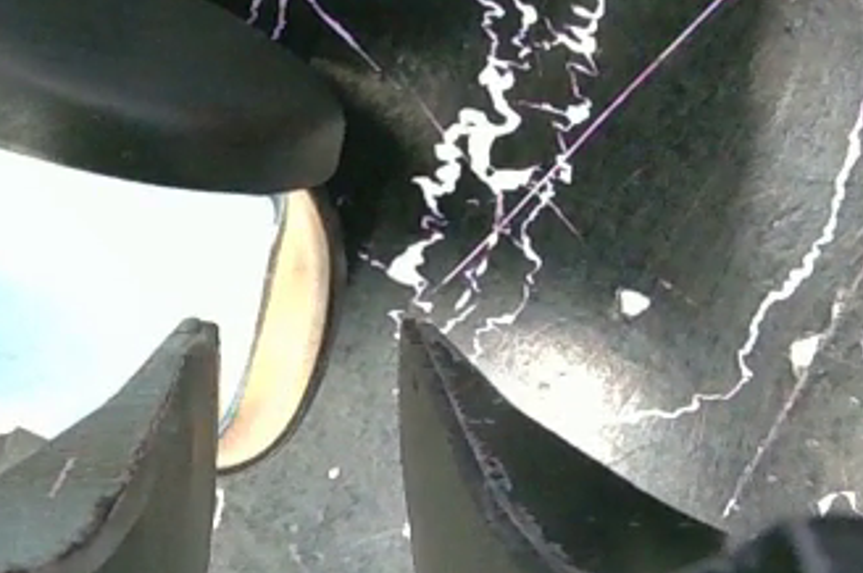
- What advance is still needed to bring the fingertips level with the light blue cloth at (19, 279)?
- 0.030m.
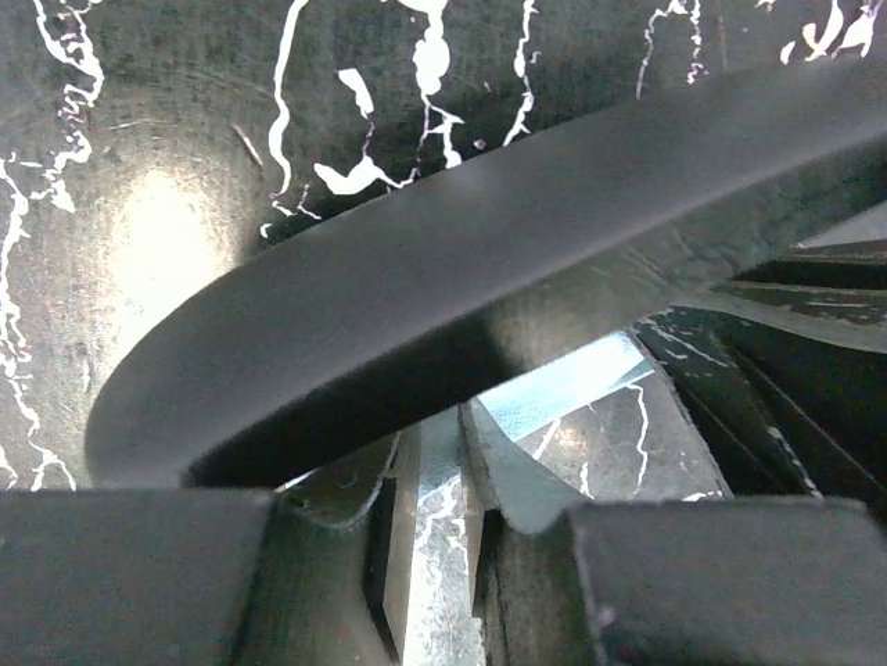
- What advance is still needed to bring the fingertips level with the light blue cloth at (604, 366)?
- 0.021m.
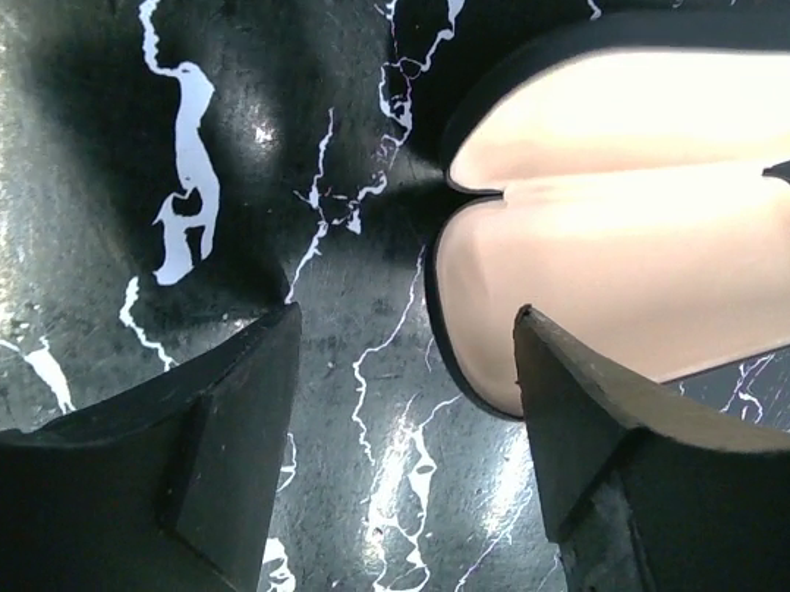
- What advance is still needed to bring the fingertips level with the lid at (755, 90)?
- 0.044m.
